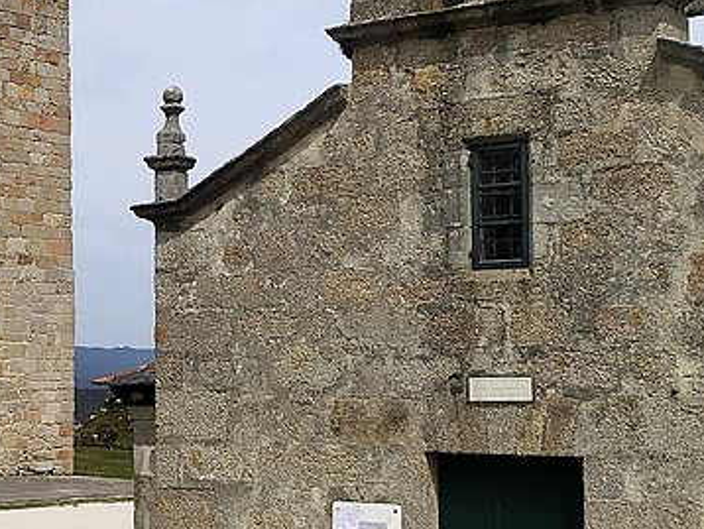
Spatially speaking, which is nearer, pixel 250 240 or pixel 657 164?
pixel 657 164

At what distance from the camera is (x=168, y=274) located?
1332 cm

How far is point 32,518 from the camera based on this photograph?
83.2ft

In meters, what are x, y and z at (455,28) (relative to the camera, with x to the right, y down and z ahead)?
(0.82, -1.88, 11.83)

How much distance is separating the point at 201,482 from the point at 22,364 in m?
20.7

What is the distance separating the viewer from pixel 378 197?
12157 millimetres

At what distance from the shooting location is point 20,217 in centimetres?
3282

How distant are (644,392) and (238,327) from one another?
376 cm

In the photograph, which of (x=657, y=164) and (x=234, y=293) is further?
(x=234, y=293)

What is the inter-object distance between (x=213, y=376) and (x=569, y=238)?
3567 millimetres

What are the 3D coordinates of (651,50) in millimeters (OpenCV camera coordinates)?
(2201, -1572, 10908)

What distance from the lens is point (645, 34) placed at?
10.9m

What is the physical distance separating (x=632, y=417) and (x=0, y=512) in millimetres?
17592

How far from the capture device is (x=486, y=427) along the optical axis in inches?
452

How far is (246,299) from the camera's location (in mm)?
12835

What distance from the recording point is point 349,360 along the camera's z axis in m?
12.2

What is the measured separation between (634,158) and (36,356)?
2413 centimetres

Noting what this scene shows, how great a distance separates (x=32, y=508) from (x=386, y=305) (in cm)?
1658

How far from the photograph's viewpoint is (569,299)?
11.1m

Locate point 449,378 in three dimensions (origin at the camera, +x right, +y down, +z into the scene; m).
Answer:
(0.77, 0.90, 11.68)
